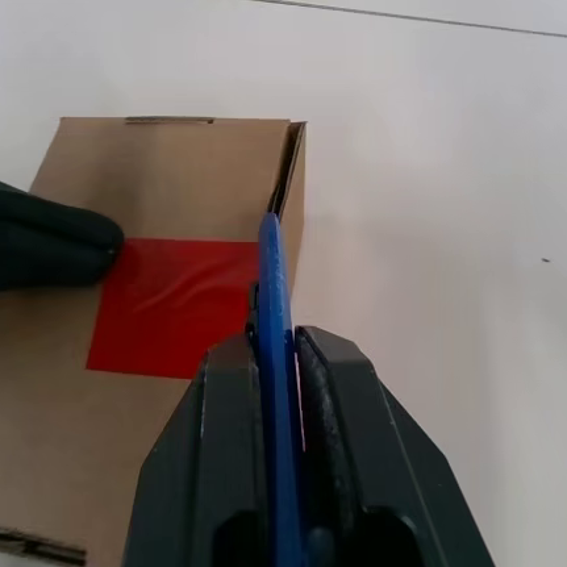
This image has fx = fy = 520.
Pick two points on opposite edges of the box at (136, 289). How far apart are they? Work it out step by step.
Real size ~ 14.4 cm
Endpoints: (16, 553), (214, 118)
Size in the image = sqrt((214 - 16)**2 + (553 - 118)**2) = 478 px
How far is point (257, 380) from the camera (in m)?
0.074
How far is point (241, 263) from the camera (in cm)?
15.2
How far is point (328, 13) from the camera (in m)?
0.299
